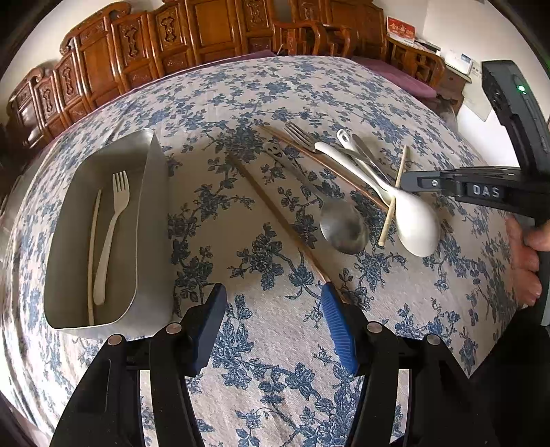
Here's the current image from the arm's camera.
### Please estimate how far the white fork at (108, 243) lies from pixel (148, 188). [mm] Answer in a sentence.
My estimate is 83 mm.

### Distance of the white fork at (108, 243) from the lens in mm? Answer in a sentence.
The camera is 166 mm from the white fork at (108, 243).

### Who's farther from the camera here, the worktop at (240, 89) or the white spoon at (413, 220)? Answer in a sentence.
The worktop is further.

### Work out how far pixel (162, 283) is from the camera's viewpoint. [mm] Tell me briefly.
135 mm from the camera.

